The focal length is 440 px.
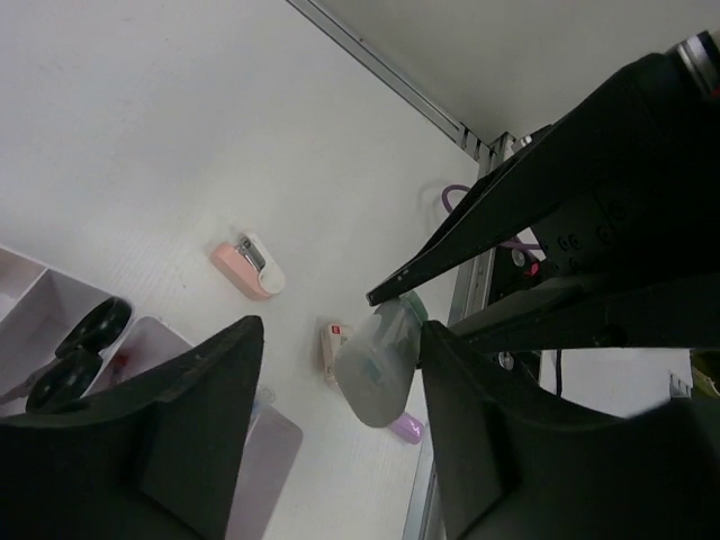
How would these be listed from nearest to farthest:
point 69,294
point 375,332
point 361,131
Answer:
point 375,332
point 69,294
point 361,131

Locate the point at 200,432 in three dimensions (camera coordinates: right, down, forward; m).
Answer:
(-0.032, 0.032, 0.091)

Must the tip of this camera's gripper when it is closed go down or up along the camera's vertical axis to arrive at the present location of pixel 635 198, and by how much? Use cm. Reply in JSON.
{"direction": "up", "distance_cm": 4.0}

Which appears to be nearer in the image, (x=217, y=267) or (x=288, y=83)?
(x=217, y=267)

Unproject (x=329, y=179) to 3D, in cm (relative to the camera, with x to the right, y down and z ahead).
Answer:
(-3.0, -11.0, 49.7)

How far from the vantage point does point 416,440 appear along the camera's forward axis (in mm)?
458

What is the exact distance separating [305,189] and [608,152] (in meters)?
0.386

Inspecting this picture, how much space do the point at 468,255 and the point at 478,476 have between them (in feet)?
0.285

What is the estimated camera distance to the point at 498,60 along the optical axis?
0.659 metres

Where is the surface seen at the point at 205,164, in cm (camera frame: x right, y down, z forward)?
(-14.3, -10.6, 41.7)

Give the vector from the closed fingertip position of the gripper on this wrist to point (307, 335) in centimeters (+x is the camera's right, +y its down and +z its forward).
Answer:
(-4.1, 4.0, 27.7)

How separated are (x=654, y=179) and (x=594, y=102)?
3.0cm

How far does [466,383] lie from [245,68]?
1.574ft

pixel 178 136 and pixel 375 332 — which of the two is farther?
pixel 178 136

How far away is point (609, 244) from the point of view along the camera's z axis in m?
0.149

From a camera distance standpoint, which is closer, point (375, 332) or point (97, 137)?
point (375, 332)

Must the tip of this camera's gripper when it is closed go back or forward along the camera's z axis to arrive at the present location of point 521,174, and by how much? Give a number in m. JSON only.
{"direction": "back", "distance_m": 0.018}

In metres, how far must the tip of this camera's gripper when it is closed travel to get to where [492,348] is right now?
0.055

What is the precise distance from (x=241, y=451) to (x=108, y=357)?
0.408ft

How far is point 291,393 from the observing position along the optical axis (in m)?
0.401

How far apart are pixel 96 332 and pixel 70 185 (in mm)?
204

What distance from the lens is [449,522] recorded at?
101 millimetres

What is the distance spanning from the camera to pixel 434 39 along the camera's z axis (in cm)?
65.6

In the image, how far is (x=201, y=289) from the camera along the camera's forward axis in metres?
0.381

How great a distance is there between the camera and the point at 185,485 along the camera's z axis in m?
0.083

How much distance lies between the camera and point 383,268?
0.506 meters

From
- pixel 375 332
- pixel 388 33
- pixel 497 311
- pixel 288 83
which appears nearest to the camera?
pixel 375 332
